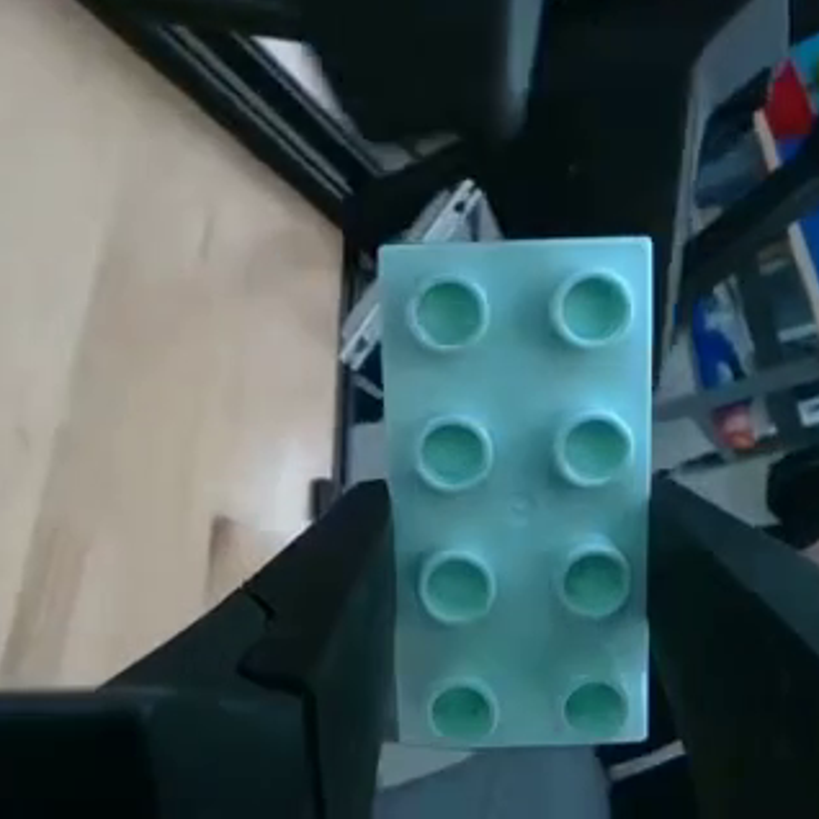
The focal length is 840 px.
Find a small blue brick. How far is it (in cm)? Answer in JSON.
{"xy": [518, 328], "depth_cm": 9.7}
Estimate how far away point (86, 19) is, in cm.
45.3
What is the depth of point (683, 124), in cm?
13.0
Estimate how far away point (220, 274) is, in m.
0.486
